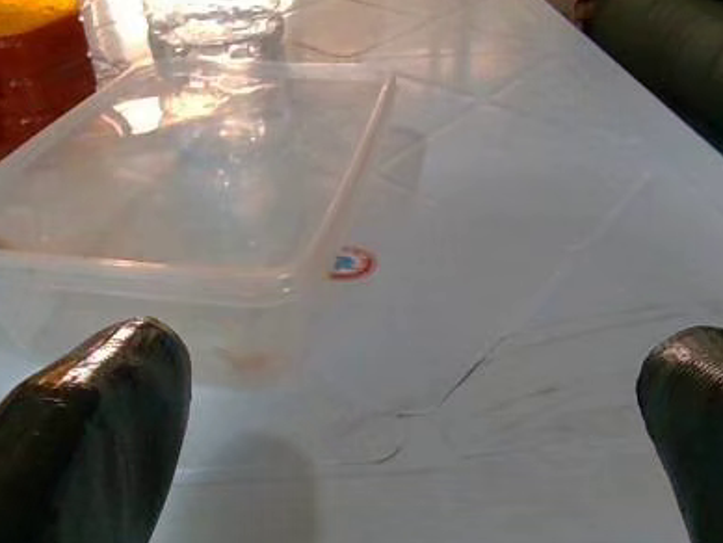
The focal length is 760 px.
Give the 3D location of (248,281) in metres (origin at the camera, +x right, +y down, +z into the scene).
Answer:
(-0.028, 0.003, 0.185)

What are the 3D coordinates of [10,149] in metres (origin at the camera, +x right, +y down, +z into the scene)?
(-0.160, -0.055, 0.343)

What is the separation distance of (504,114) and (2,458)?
34.1 centimetres

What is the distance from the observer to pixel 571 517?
0.538 feet

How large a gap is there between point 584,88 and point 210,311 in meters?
0.282

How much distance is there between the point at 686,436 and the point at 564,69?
374 millimetres

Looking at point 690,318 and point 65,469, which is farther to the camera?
point 690,318

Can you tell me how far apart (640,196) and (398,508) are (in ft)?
0.588

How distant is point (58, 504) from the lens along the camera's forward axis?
0.207 ft

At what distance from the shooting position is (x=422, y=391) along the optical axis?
0.660 feet

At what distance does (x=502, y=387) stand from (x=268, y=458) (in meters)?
0.065

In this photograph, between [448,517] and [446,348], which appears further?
[446,348]

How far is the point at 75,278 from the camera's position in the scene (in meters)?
0.189

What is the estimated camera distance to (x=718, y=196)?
0.289 metres

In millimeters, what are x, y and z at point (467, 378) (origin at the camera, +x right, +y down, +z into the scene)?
(29, 29, 205)

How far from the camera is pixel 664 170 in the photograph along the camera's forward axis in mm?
311

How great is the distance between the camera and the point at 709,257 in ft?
0.826

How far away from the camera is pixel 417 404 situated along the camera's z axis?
0.644 feet

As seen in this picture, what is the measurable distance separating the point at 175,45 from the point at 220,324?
0.217 m

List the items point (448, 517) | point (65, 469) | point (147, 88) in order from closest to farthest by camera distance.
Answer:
1. point (65, 469)
2. point (448, 517)
3. point (147, 88)

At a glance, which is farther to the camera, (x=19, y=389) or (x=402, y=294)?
(x=402, y=294)

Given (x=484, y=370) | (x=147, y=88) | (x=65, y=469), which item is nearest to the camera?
(x=65, y=469)

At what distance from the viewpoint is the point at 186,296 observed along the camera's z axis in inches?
7.43
